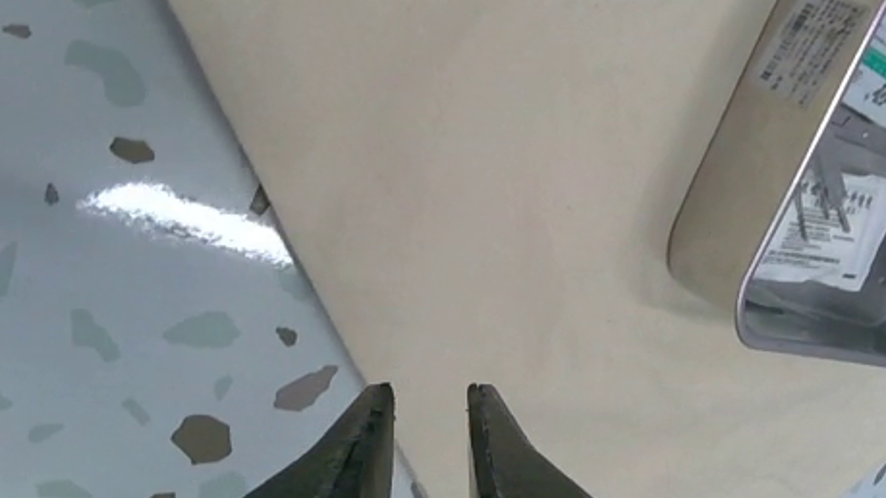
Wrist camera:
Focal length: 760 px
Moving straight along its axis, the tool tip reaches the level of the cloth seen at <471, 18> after 120 mm.
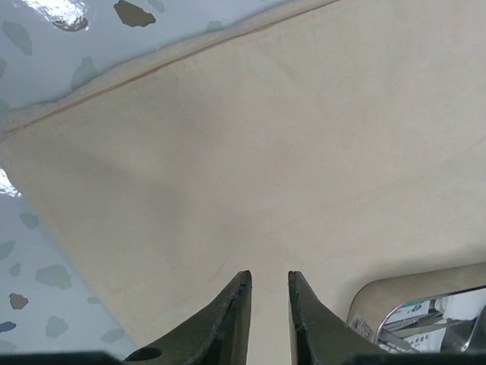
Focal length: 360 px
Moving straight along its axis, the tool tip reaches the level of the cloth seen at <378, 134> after 152 mm.
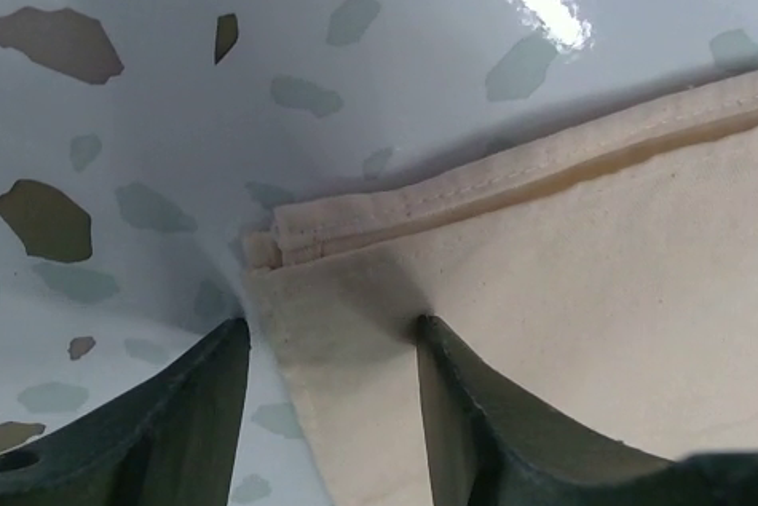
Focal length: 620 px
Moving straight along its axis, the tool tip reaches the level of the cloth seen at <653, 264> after 18 mm.
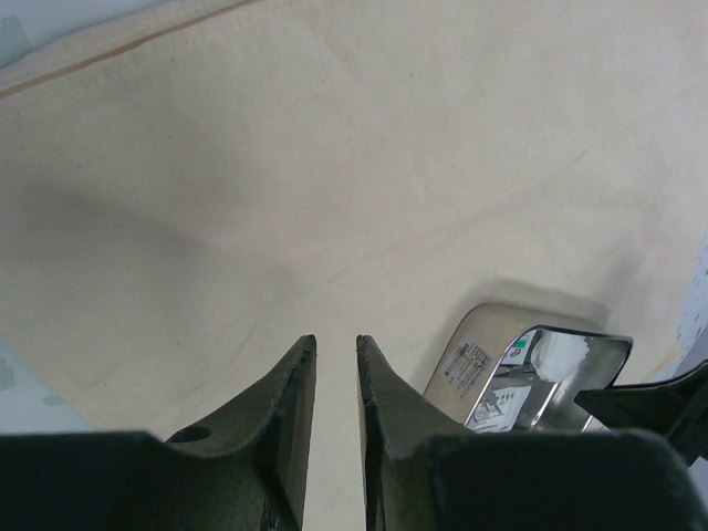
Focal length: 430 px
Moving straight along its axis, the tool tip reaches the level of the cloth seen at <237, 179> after 69 mm.
